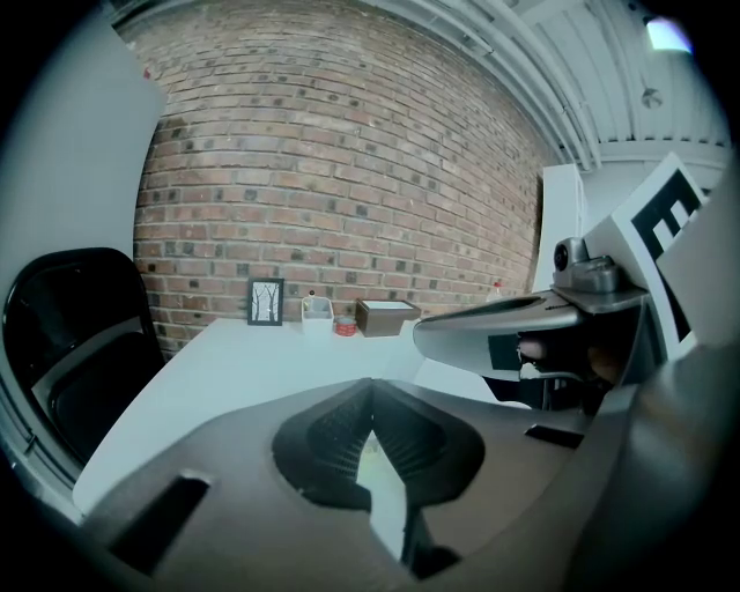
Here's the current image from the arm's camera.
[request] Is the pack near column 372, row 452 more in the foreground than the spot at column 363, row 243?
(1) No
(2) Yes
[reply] (2)
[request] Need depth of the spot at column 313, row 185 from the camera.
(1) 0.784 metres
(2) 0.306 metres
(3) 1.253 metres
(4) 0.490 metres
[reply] (4)
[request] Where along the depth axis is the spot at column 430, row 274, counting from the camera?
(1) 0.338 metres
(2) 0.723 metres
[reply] (2)
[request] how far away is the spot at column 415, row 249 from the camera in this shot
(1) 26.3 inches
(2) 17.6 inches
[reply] (1)
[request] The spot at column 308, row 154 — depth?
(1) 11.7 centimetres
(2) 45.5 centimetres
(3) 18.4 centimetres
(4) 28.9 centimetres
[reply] (2)
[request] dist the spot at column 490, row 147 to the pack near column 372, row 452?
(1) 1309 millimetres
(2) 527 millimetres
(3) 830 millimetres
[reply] (1)
